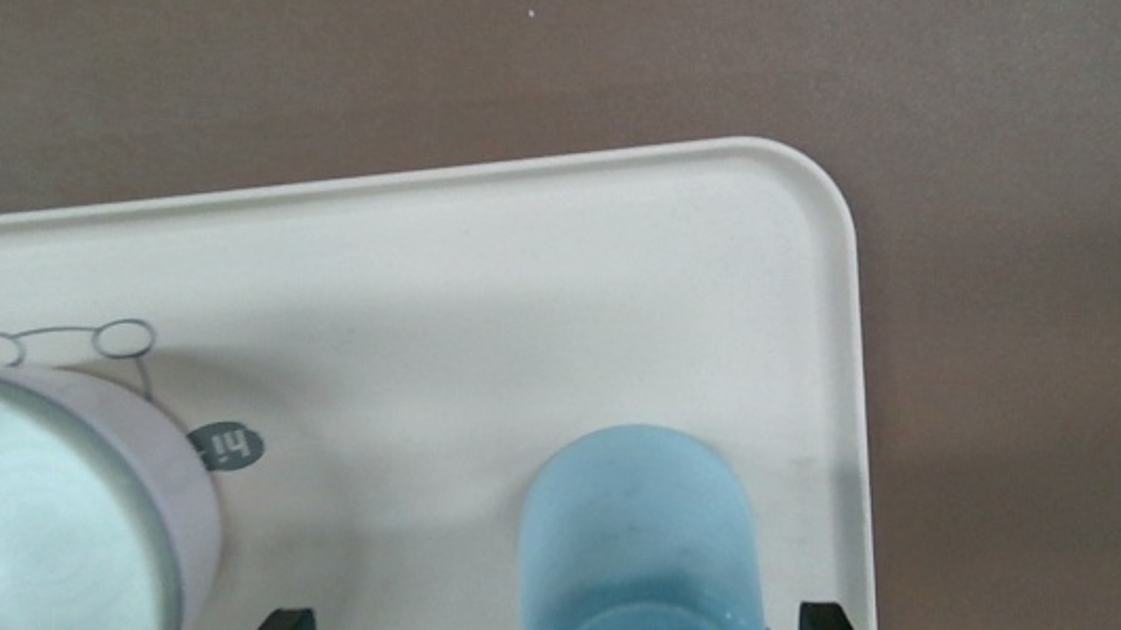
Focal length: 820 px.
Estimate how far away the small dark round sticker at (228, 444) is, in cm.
25.2
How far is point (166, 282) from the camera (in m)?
0.247
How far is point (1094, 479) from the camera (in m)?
0.262
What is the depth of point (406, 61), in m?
0.240
